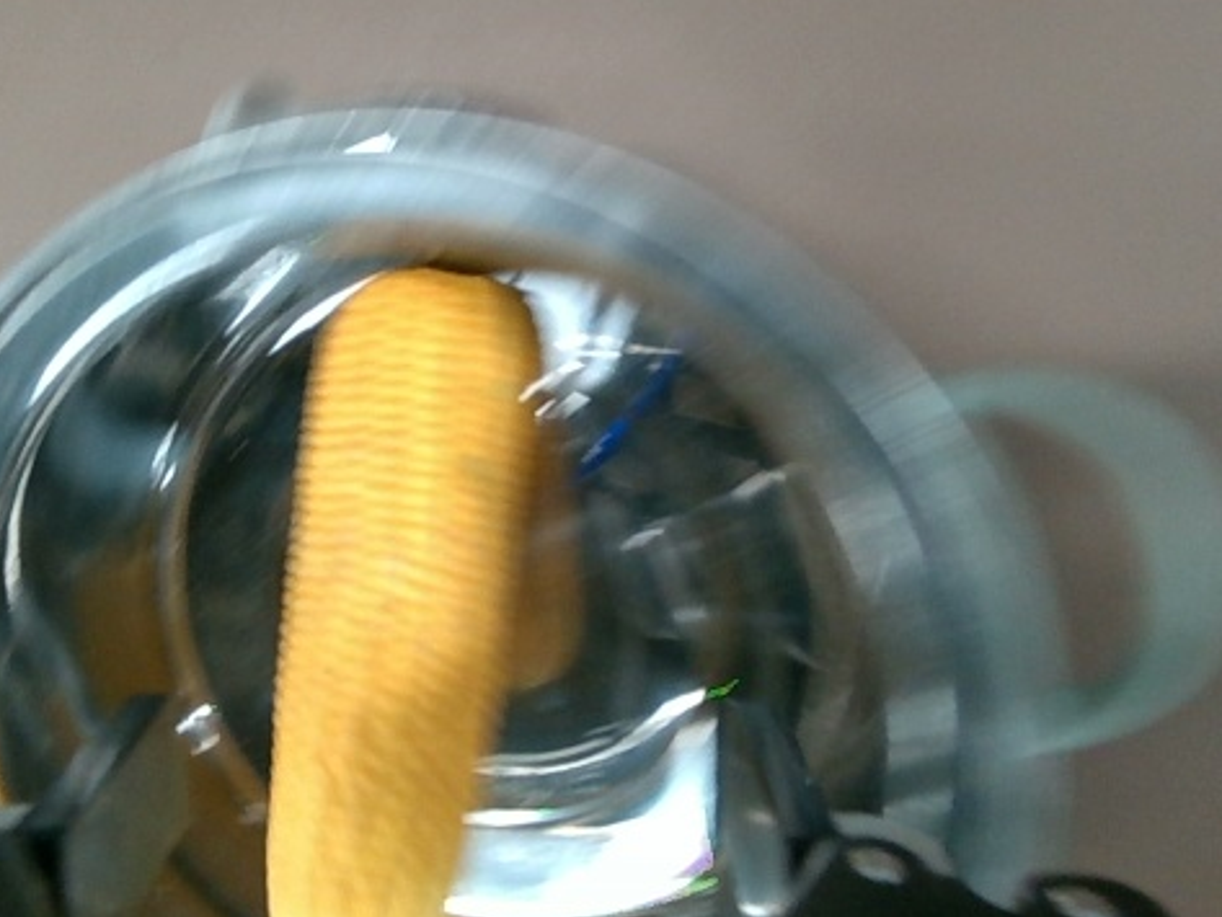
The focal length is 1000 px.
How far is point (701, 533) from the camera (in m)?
0.237
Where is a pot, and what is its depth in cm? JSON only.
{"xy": [905, 494], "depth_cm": 21.1}
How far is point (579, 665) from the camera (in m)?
0.242
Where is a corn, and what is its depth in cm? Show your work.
Location: (404, 597)
Opposite edges: (284, 618), (510, 640)
Size in pixels = √((510 − 284)² + (640 − 618)²) = 227 px
Physical size ≈ 4.7 cm
Distance = focal length × physical size ÷ size in pixels = 1000 × 4.7 ÷ 227 = 20.7 cm
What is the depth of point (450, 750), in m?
0.200
